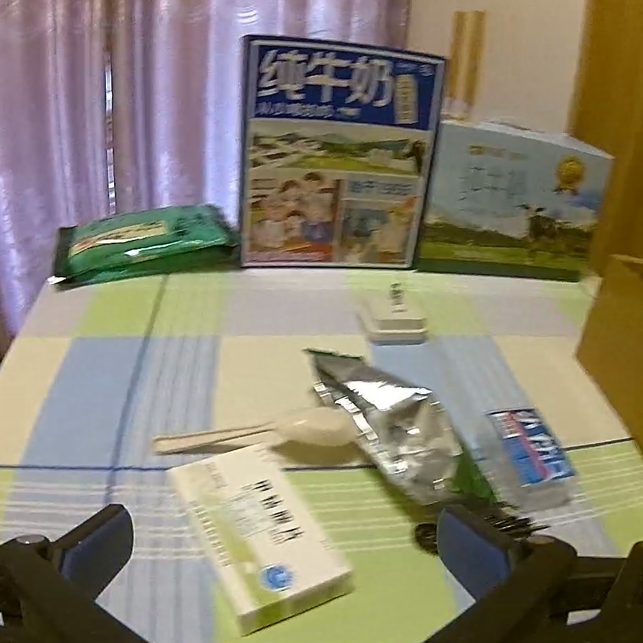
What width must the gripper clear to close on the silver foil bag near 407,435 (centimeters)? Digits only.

6.4

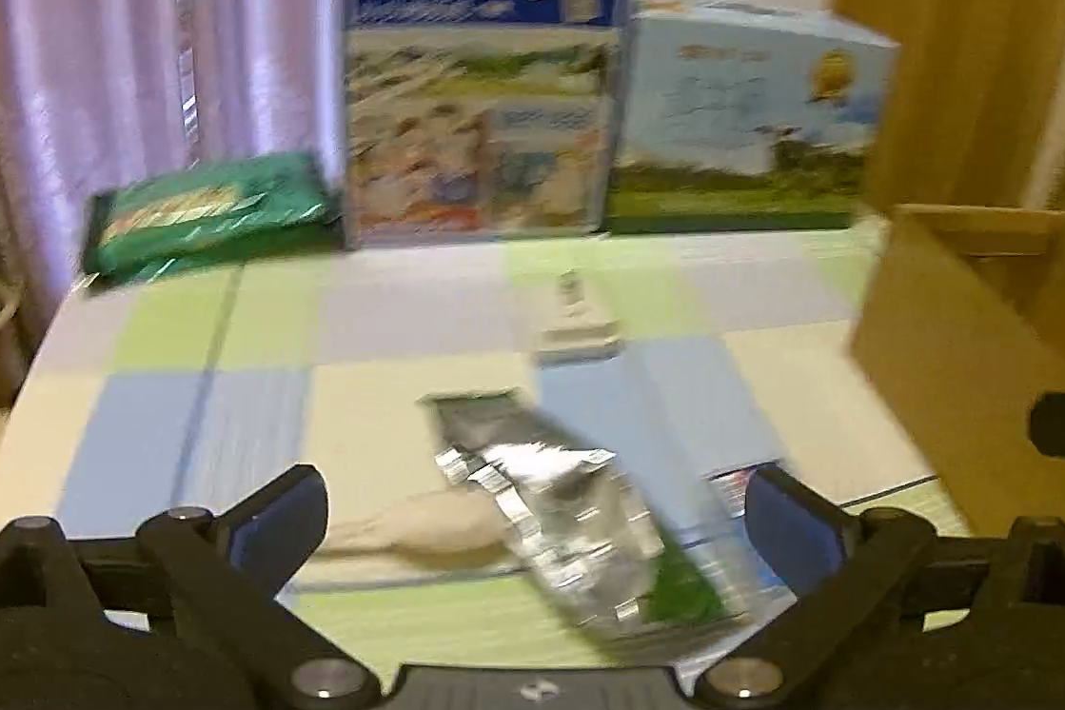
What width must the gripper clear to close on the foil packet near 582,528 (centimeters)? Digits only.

6.5

